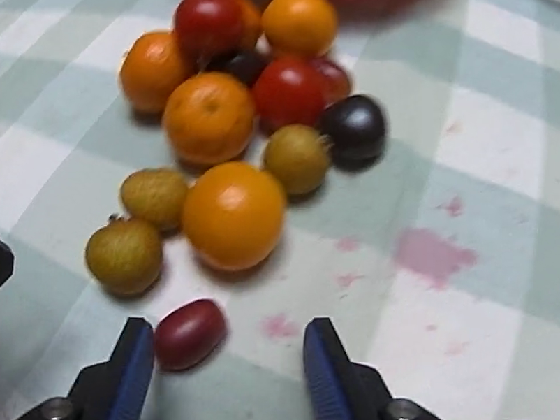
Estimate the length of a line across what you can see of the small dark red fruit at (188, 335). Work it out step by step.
Real size ≈ 1.8 cm
Edge pixels: (171, 313), (205, 357)
Size in pixels = √((205 - 171)² + (357 - 313)²) = 56 px
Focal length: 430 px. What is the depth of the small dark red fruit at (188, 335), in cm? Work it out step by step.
Distance = focal length · real size / size in pixels = 430 · 1.8 / 56 = 13.8 cm
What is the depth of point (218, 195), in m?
0.139
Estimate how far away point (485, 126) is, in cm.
17.3
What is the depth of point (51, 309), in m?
0.160
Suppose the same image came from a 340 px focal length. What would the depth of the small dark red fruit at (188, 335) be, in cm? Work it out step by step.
Distance = focal length · real size / size in pixels = 340 · 1.8 / 56 = 10.9 cm
